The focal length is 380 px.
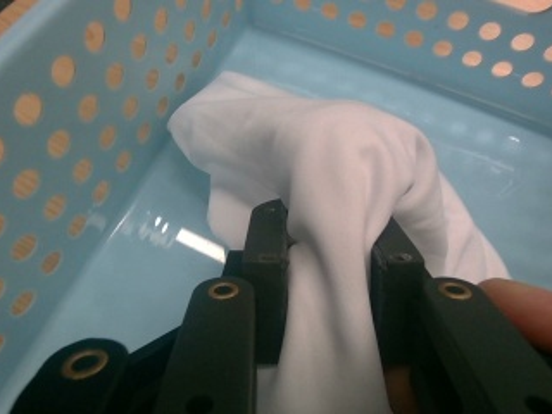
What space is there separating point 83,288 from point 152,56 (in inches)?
3.74

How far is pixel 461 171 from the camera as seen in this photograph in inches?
7.01

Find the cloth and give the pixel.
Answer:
[335, 164]

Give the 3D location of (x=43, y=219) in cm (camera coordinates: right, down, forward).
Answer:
(-7.5, 0.4, 12.3)

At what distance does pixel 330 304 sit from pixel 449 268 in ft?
0.173

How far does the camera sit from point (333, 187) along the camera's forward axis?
8.1cm

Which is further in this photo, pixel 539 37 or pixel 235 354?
pixel 539 37

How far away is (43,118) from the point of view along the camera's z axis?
0.109 m

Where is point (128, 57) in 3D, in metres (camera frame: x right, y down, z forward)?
(-0.052, -0.052, 0.132)

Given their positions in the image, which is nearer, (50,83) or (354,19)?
(50,83)

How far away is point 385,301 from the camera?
7.4cm

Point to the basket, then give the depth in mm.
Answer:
(26,140), 106 mm

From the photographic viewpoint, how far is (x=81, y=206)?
138mm

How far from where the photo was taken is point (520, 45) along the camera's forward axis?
16.7 cm

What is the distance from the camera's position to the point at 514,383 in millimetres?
47

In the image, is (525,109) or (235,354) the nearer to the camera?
(235,354)

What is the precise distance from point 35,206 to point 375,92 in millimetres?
162

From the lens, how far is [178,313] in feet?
0.483
